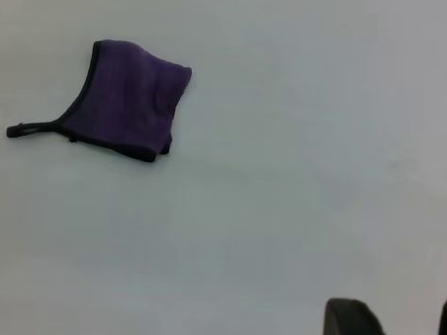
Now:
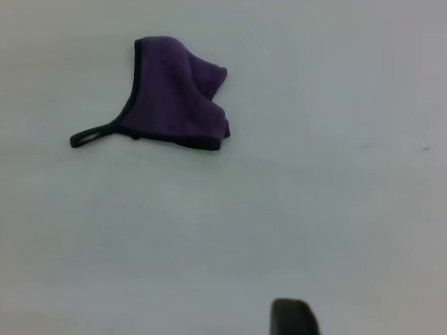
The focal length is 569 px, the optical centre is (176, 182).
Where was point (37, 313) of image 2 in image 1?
[57, 305]
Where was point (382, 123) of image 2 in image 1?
[413, 143]
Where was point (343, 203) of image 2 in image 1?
[368, 220]
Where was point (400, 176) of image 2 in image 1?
[428, 197]
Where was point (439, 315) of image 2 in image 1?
out of view
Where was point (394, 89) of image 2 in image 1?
[428, 110]
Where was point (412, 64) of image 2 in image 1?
out of view
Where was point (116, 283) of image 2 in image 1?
[136, 281]
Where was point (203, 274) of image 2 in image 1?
[223, 280]
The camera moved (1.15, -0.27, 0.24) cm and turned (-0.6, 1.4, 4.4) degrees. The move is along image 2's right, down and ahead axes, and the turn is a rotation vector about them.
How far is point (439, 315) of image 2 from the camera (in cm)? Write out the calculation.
Same point in image 1: out of view, so can't triangulate
Depth by eye ≈ 48.0 cm
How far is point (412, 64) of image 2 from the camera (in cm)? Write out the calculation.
Same point in image 1: out of view, so can't triangulate
Depth by eye ≈ 62.3 cm
